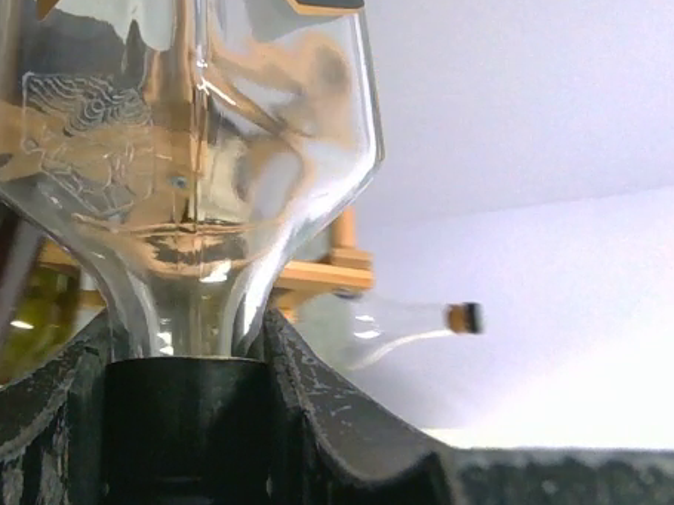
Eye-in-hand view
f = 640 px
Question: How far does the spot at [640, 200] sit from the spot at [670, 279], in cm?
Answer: 12.2 cm

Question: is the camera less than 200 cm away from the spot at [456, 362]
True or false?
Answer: True

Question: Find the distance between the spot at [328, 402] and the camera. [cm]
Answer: 9.2 cm

